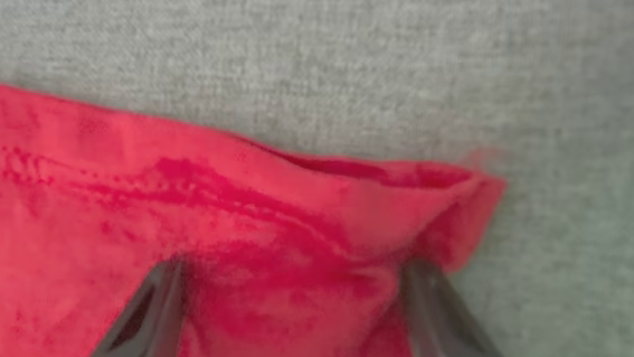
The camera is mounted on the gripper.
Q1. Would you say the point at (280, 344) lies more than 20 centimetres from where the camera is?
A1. No.

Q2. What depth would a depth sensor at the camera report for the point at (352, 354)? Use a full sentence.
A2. Looking through the camera, the point at (352, 354) is about 9 centimetres away.

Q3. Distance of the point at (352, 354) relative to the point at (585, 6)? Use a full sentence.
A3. A string stretched from the point at (585, 6) to the point at (352, 354) would measure 7 centimetres.

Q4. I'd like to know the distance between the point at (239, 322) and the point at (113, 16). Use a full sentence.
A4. The estimated distance from the point at (113, 16) to the point at (239, 322) is 6 centimetres.

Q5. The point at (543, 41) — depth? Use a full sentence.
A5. The range from the camera to the point at (543, 41) is 9 centimetres.

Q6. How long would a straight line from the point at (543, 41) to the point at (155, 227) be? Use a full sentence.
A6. The distance separating the point at (543, 41) and the point at (155, 227) is roughly 7 centimetres.

